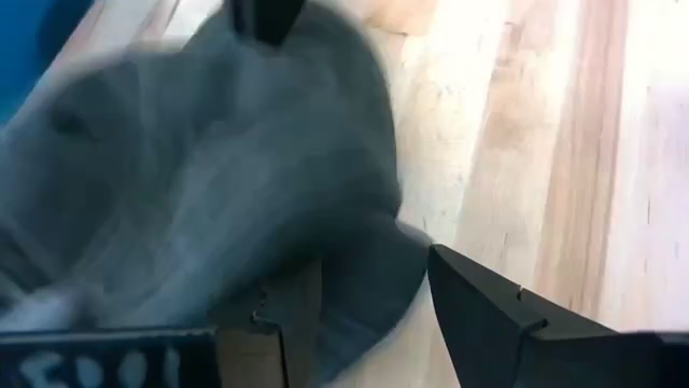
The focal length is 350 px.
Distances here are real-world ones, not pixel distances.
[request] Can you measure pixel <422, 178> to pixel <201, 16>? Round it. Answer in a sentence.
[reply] A straight line from pixel <422, 178> to pixel <201, 16> would be 19 cm long.
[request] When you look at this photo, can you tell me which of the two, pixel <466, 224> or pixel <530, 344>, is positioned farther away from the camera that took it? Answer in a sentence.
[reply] In terms of distance to the camera, between pixel <466, 224> and pixel <530, 344> the larger belongs to pixel <466, 224>.
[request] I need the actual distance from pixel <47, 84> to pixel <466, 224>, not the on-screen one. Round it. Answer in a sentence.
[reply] Between pixel <47, 84> and pixel <466, 224>, the distance is 30 cm.
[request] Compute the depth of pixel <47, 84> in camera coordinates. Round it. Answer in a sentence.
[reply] The camera sees pixel <47, 84> at a depth of 24 cm.
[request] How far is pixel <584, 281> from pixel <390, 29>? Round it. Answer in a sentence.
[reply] The segment joining pixel <584, 281> and pixel <390, 29> has a length of 19 cm.
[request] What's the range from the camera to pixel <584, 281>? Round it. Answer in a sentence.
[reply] Pixel <584, 281> has a depth from the camera of 18 cm.
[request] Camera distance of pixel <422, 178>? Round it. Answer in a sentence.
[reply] Along the camera's viewing axis, pixel <422, 178> is 20 cm out.
